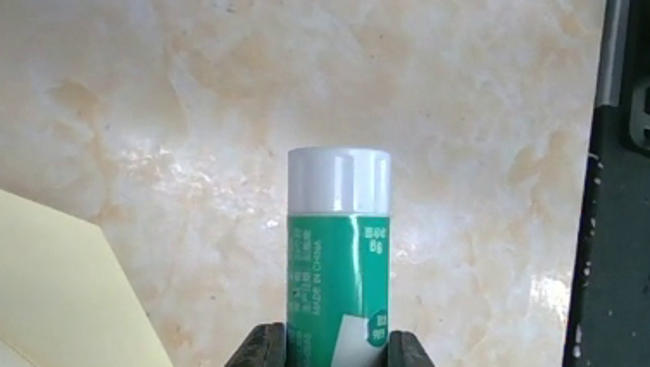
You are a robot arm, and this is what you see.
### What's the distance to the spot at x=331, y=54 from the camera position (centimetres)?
38.9 centimetres

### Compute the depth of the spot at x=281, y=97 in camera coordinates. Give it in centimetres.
37.2 centimetres

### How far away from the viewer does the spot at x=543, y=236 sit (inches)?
16.3 inches

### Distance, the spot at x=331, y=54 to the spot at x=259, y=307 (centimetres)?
13.6 centimetres

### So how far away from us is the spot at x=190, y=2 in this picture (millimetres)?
367 millimetres

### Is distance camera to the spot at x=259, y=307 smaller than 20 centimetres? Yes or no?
No

